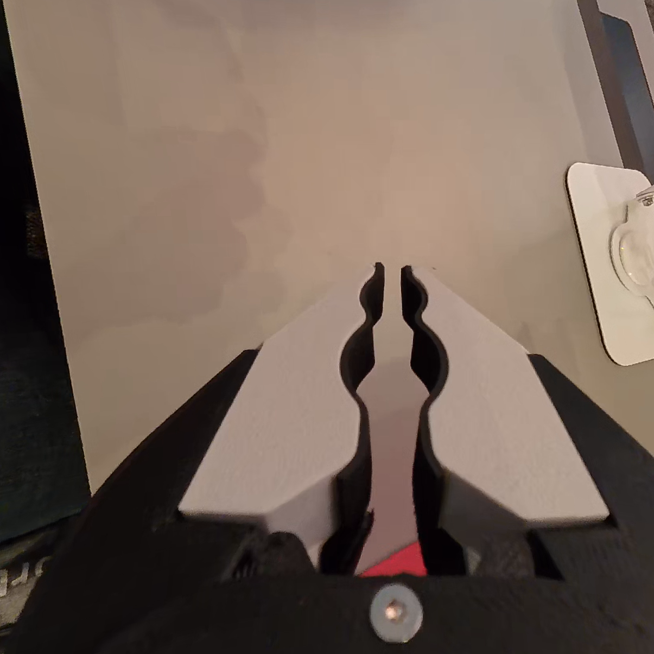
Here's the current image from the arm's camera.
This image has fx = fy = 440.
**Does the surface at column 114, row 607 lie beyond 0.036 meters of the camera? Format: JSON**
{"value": true}

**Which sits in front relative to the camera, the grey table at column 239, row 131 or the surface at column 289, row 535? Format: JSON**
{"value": "surface at column 289, row 535"}

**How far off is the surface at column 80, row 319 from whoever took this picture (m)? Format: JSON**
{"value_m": 0.256}

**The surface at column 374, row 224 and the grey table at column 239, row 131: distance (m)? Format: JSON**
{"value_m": 0.113}

